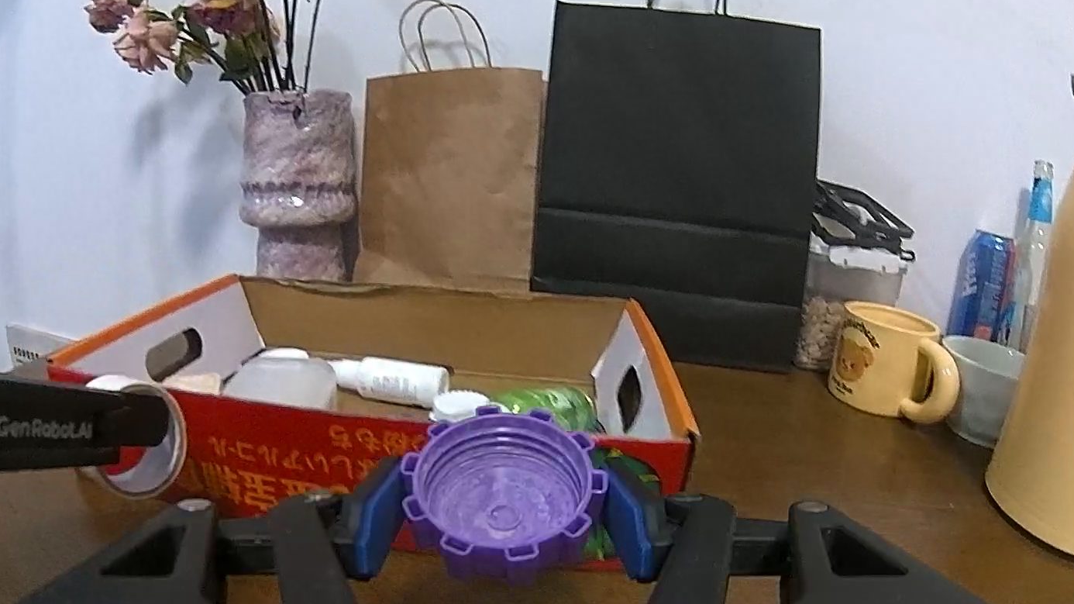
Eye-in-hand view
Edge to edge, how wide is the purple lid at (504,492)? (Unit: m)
I'd say 0.046 m.
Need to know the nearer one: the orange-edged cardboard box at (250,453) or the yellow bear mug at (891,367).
The orange-edged cardboard box, I think.
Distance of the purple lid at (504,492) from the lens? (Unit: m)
Its depth is about 0.143 m.
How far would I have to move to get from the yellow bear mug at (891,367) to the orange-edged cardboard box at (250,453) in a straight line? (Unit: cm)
They're about 46.3 cm apart.
